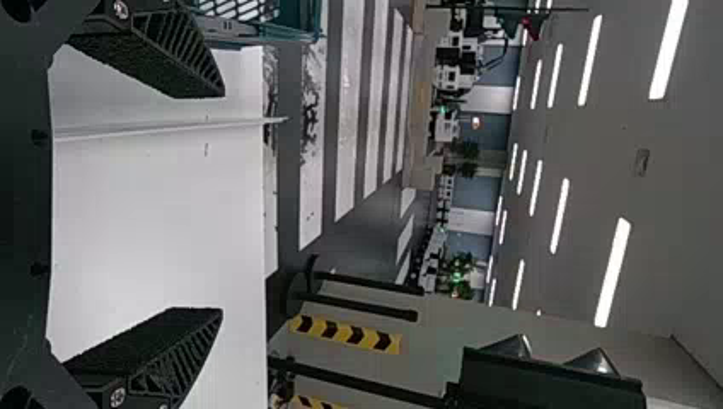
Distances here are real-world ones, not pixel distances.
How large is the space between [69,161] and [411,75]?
6345 mm

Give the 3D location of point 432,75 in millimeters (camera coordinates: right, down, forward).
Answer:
(1446, -2607, 7565)

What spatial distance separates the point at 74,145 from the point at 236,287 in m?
0.327

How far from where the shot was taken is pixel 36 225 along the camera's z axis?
122 mm

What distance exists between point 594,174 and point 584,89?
1.623 meters

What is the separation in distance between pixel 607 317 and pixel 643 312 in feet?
2.321

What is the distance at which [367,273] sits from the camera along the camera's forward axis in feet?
16.117

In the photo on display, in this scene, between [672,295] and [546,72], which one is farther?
[546,72]

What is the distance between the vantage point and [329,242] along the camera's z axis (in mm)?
3294

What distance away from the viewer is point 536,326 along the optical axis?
9.059 feet

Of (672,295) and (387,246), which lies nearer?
(672,295)

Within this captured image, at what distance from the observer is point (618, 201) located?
388.2 cm

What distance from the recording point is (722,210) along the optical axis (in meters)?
2.363

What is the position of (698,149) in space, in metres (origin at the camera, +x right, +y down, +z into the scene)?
(2.456, -0.393, 2.675)

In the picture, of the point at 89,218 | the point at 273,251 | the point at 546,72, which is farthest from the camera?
the point at 546,72

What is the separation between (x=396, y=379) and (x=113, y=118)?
8.390 feet

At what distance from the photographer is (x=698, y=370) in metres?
2.318

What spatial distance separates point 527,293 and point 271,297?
21.812ft

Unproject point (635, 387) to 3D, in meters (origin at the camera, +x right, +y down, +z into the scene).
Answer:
(1.109, 0.752, 1.486)

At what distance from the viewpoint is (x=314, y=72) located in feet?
8.320

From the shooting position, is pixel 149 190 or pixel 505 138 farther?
pixel 505 138

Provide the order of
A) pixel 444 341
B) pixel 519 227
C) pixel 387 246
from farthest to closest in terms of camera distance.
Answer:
pixel 519 227
pixel 387 246
pixel 444 341

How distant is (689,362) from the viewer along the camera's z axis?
7.889ft
